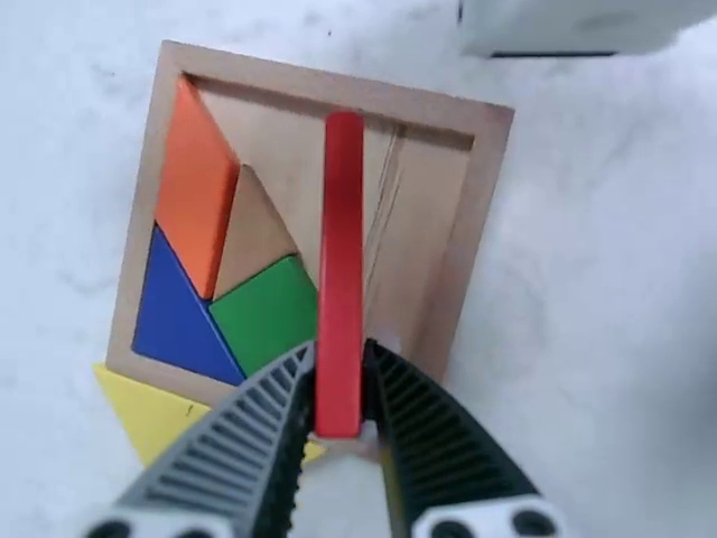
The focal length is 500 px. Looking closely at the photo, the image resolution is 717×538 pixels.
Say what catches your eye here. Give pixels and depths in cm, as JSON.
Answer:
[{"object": "tray", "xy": [490, 191], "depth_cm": 15.5}]

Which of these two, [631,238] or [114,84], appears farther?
[114,84]

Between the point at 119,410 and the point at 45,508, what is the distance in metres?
0.064

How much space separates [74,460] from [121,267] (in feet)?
0.270

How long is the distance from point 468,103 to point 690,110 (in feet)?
0.207

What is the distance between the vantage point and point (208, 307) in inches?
7.06

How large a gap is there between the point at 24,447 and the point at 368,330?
0.154 metres

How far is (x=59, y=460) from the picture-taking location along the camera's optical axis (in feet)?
0.670

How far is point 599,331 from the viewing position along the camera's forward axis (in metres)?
0.156

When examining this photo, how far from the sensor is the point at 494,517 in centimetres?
7.5

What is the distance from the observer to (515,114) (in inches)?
6.25

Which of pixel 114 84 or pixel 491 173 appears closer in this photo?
pixel 491 173

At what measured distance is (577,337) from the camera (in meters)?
0.158

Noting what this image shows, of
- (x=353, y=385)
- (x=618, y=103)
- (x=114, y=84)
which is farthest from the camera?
(x=114, y=84)

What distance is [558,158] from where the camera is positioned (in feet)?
0.514

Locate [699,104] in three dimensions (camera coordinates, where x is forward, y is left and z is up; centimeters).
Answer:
(14.6, -9.8, 4.8)

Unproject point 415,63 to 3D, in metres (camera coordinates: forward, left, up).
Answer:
(0.166, -0.018, 0.068)

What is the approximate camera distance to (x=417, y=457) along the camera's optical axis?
0.294ft
